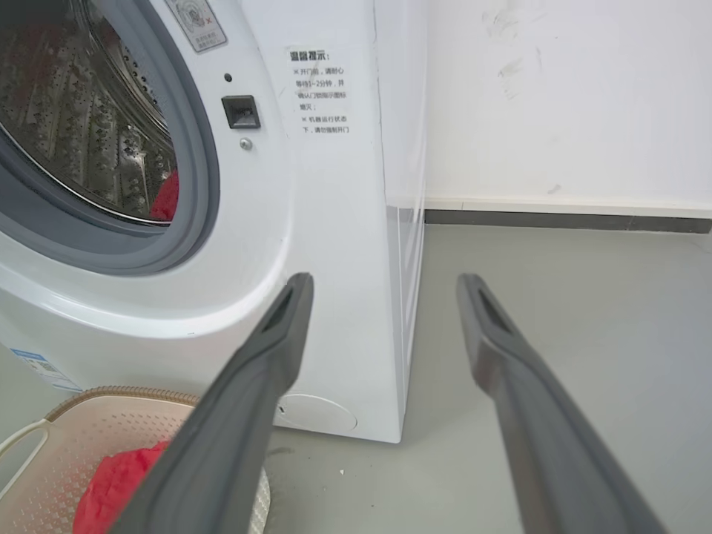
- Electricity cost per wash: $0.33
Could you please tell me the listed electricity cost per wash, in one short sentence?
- The listed electricity cost is $0.33 per wash.
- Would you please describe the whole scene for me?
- A white front-loading washing machine stands open on a grey floor, with some red fabric visible inside its metal drum. A light-coloured laundry basket holding more red fabric sits in front of it, and a white wall is to the right. Two grey gripper fingers reach in from the bottom of the view.
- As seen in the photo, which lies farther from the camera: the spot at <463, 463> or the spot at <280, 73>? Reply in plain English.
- Of the spot at <463, 463> and the spot at <280, 73>, the one farther from the camera is the spot at <463, 463>.
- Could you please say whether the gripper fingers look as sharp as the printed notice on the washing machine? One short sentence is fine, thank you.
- No, the gripper fingers look blurrier than the printed notice.
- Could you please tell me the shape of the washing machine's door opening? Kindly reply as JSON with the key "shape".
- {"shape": "round"}
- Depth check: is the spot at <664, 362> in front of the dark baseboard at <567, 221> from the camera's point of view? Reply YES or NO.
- YES
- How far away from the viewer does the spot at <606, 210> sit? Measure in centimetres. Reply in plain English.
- The distance from the camera to the spot at <606, 210> comes out to 80.1 centimeters.
